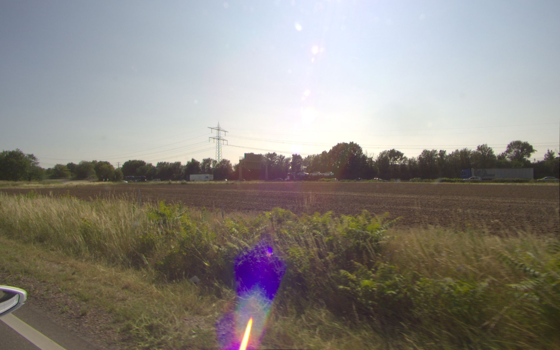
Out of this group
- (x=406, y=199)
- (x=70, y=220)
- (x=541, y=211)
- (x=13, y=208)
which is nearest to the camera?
(x=70, y=220)

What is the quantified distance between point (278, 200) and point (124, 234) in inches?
439

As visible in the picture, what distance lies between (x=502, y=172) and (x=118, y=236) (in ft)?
320

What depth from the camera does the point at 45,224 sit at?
8.36m

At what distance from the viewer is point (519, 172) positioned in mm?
77333

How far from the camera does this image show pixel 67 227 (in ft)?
25.8

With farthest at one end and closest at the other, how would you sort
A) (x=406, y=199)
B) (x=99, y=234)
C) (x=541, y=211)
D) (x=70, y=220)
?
(x=406, y=199) → (x=541, y=211) → (x=70, y=220) → (x=99, y=234)

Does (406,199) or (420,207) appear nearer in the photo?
(420,207)

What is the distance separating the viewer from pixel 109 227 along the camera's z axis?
6.92 m

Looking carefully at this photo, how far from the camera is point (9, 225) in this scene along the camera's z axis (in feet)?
32.4

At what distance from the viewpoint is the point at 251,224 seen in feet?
22.7

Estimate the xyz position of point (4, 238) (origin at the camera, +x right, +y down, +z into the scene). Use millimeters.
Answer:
(-7677, 1554, 7972)

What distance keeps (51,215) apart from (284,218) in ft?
25.4

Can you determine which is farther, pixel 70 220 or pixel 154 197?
pixel 154 197

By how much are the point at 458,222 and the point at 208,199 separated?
13747 mm

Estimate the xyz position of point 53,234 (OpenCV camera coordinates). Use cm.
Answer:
(-647, 148, 817)

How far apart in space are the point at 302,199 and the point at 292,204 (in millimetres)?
3591

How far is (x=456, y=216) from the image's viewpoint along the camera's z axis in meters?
11.2

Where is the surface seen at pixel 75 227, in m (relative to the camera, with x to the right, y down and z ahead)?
(-5.66, 1.25, 7.90)

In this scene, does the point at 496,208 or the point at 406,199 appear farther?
the point at 406,199

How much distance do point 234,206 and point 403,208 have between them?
27.2 ft

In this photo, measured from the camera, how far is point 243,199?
18.0 meters

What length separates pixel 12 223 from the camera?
9429 millimetres
